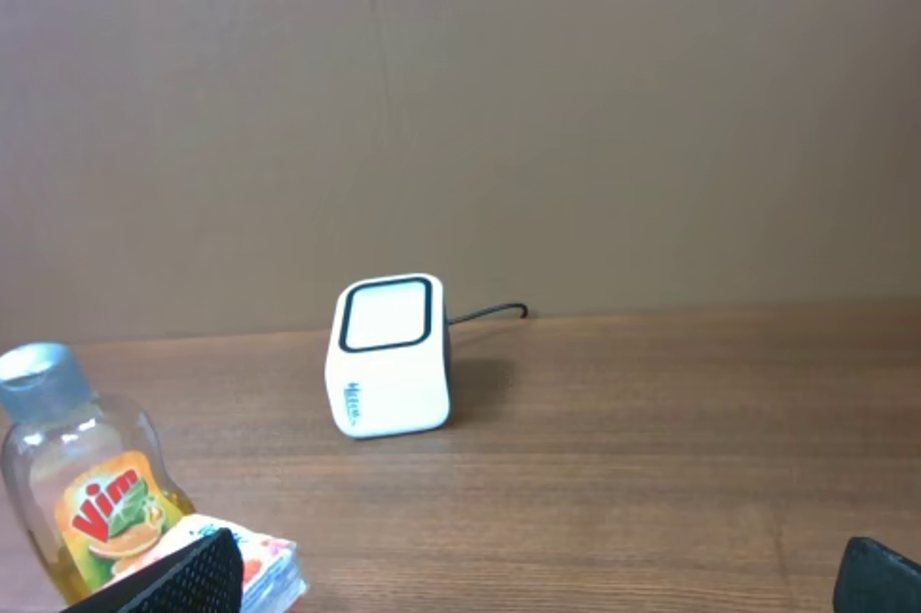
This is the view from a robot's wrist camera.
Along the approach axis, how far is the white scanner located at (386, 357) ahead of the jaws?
~33.5 cm
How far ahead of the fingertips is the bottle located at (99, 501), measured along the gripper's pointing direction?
~14.8 cm
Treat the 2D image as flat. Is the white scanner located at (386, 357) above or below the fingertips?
above
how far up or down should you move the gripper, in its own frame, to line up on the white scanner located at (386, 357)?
12.9 cm down
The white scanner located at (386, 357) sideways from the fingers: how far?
11.5 cm left
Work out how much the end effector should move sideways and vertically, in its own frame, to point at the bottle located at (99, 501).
20.0 cm left and 11.1 cm down
